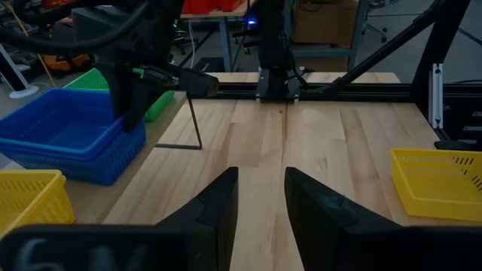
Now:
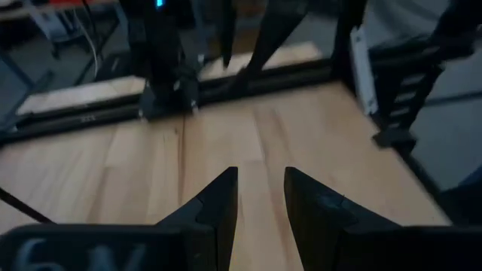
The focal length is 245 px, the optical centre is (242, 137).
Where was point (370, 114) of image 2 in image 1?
[438, 128]
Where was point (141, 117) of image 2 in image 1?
[256, 97]
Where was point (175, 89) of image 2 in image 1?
[285, 84]
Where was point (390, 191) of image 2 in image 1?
[441, 178]
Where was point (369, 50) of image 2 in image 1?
[444, 84]
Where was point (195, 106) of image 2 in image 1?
[296, 98]
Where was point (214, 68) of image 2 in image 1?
[311, 76]
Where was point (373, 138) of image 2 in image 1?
[434, 143]
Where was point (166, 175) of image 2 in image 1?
[273, 136]
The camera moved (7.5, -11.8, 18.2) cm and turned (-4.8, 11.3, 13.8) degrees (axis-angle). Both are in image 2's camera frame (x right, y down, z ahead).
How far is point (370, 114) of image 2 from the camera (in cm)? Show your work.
In image 1: (438, 128)
Lens distortion: small
Without the rotation = (438, 128) rotated by (4.8, -11.3, -13.8) degrees = (362, 74)
Disparity in y = 74 − 114 = -40 px
Pixels from centre = 74 − 137 = -63 px
Depth = (focal length × move down − pixels from centre × move ahead) / disparity = (245 × (-11.8) − (-63) × 18.2) / (-40) = (-2891 − (-1146.6)) / (-40) = -1744.4 / (-40) = 43.6 cm
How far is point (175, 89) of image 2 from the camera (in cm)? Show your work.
In image 1: (285, 84)
Lens distortion: small
Without the rotation = (285, 84) rotated by (4.8, -11.3, -13.8) degrees = (221, 60)
Disparity in x = 221 − 175 = 46 px
Pixels from centre = 221 − 242 = -21 px
Depth = (focal length × move right − pixels from centre × move ahead) / disparity = (245 × 7.5 − (-21) × 18.2) / 46 = (1837.5 − (-382.2)) / 46 = 2219.7 / 46 = 48.3 cm
